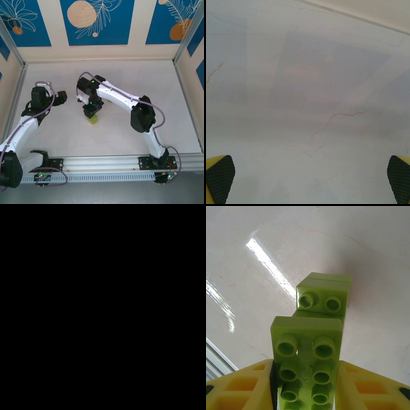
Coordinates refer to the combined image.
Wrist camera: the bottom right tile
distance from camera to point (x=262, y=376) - 2.8 inches
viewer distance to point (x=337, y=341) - 2.9 inches
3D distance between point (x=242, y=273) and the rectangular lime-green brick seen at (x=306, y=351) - 6.0 inches
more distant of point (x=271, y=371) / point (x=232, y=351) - point (x=232, y=351)
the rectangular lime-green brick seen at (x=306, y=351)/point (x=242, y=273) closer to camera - the rectangular lime-green brick seen at (x=306, y=351)
